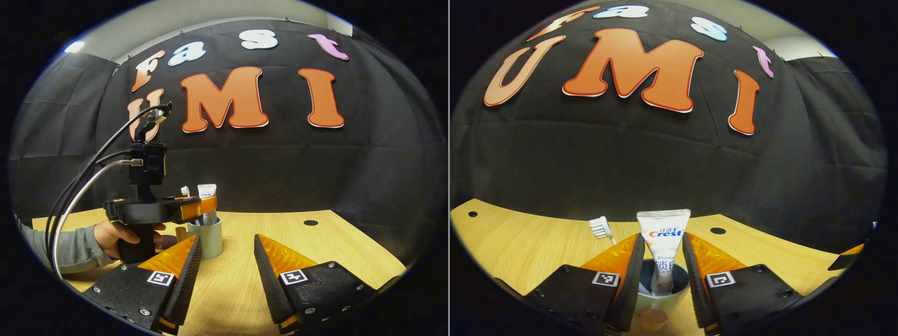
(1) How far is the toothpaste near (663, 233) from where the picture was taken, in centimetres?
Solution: 12.5 centimeters
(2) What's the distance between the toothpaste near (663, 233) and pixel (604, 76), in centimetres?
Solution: 44.0 centimeters
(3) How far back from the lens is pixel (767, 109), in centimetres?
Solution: 60.7 centimeters
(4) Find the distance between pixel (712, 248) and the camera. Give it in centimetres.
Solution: 10.4 centimeters
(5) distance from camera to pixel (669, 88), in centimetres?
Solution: 39.3 centimeters
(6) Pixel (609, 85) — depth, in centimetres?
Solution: 32.4 centimeters
